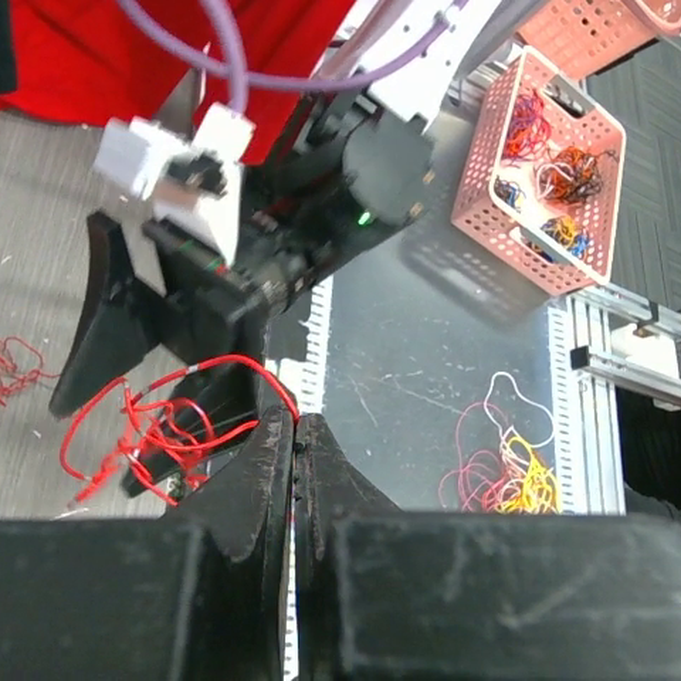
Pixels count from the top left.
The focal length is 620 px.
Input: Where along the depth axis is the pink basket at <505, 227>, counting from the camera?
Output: 75.7 cm
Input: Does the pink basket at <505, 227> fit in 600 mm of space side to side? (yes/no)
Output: yes
